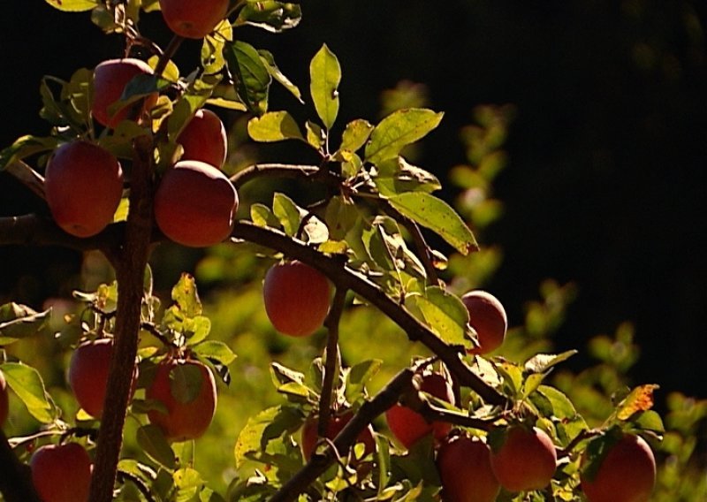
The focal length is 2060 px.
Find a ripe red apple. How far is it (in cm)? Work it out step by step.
Location: (83, 187)
Edges: (81, 141), (85, 236)
Size in the image = sqrt((85 - 81)**2 + (236 - 141)**2) = 95 px
True size ~ 7.5 cm
Depth = focal length * true size / size in the image = 2060 * 7.5 / 95 = 162.6 cm
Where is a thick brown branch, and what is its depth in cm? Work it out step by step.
Location: (375, 299)
Edges: (239, 222), (505, 399)
Size in the image = sqrt((505 - 239)**2 + (399 - 222)**2) = 320 px
True size ~ 27.1 cm
Depth = focal length * true size / size in the image = 2060 * 27.1 / 320 = 174.5 cm
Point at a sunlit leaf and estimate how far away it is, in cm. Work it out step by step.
Location: (437, 218)
Edges: (399, 194), (478, 247)
Size in the image = sqrt((478 - 399)**2 + (247 - 194)**2) = 95 px
True size ~ 8.1 cm
Depth = focal length * true size / size in the image = 2060 * 8.1 / 95 = 175.6 cm
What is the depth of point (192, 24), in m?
1.624
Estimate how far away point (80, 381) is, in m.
1.810
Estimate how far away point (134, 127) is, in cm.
160.3
